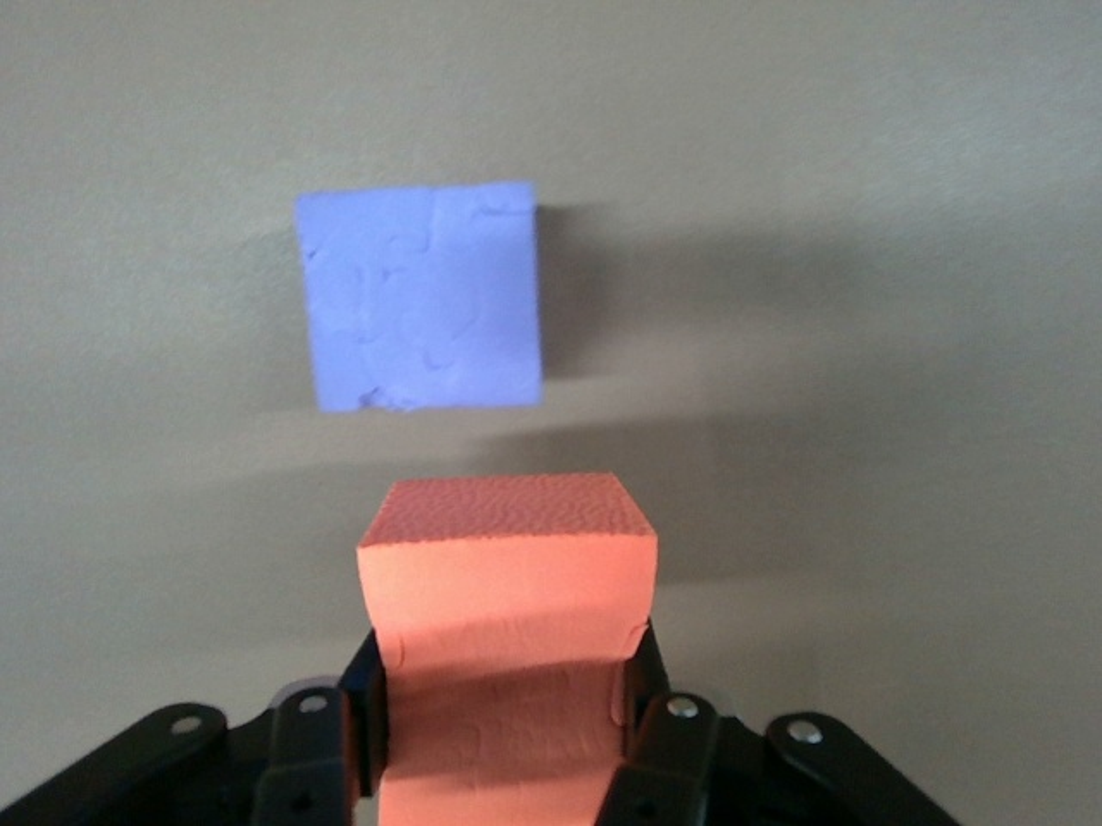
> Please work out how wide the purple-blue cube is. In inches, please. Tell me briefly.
2.4 inches
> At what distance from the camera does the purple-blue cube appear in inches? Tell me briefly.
7.0 inches.
